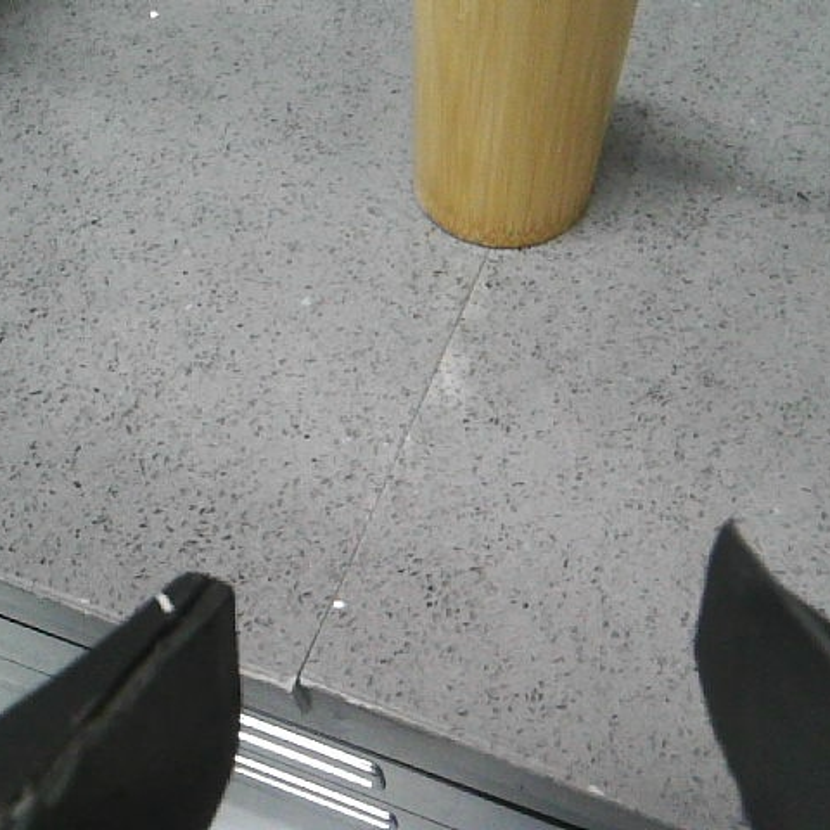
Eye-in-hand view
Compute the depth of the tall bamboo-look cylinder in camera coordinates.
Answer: 295mm
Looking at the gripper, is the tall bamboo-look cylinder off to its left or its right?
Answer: right
